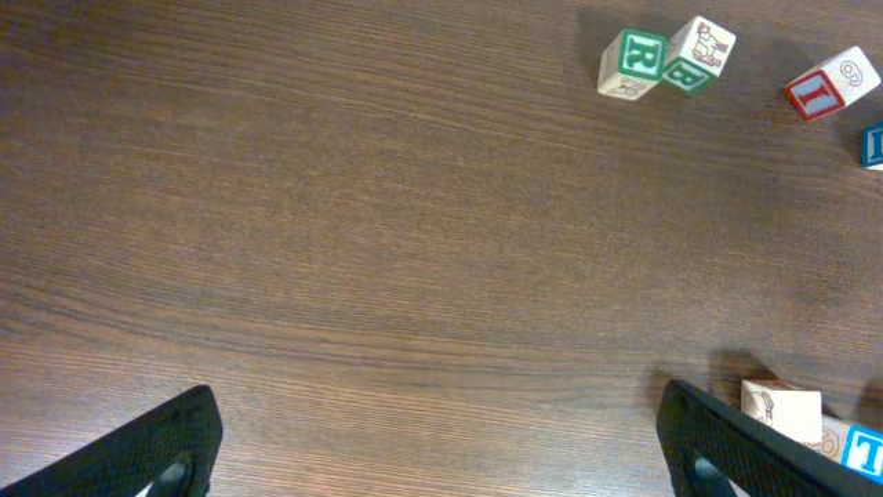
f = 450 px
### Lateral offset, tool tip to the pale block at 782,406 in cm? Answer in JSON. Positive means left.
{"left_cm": -20.9}

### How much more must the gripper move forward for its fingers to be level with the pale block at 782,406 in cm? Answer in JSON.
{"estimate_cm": 13.1}

